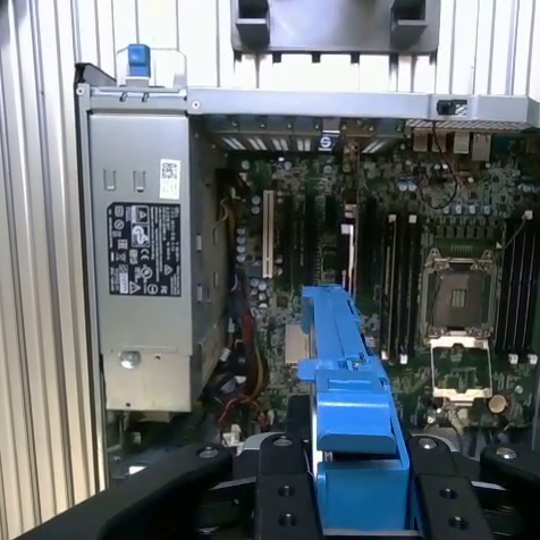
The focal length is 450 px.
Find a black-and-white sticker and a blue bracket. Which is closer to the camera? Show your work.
Black-and-white sticker: at (144, 238), depth ≈ 31.2 cm
Blue bracket: at (362, 482), depth ≈ 10.9 cm
Comparison: 10.9 < 31.2
Answer: blue bracket
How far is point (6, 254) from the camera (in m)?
0.495
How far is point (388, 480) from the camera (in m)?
0.109
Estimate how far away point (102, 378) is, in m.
0.331
